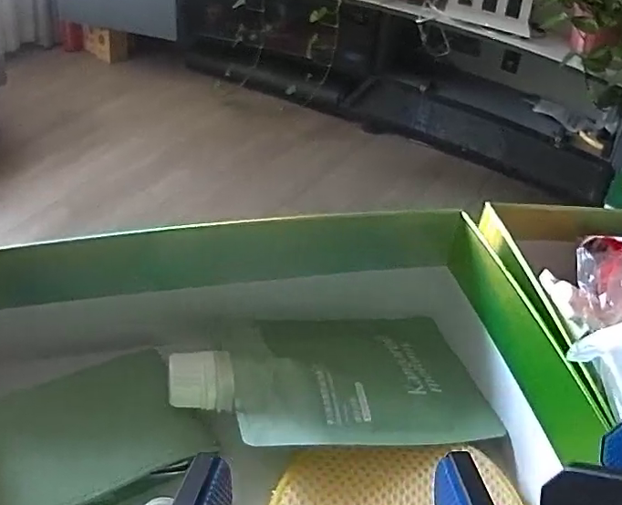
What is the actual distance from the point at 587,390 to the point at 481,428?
0.058m

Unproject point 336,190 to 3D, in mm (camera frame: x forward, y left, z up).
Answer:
(1389, -61, 155)

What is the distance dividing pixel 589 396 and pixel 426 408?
0.253 ft

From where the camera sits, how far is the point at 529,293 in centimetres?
23.6

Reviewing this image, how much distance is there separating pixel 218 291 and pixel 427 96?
1340 mm

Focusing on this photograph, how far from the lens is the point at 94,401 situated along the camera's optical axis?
22.2 centimetres

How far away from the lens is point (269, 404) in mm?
220

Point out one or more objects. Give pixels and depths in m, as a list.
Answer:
- open green box (179,246): 0.241 m
- flat green case (60,456): 0.199 m
- green pouch (370,383): 0.242 m

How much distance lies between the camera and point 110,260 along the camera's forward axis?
0.774 feet

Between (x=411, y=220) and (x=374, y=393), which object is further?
(x=411, y=220)

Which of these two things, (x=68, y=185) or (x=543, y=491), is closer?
(x=543, y=491)

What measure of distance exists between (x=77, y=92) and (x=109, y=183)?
27.00 inches

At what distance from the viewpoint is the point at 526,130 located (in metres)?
1.374

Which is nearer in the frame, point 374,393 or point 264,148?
point 374,393

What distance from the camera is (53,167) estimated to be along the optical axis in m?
1.434

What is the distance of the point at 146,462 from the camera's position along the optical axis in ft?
0.667

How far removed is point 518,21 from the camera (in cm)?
133.8

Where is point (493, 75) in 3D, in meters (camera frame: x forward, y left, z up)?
(1.549, -0.530, 0.536)
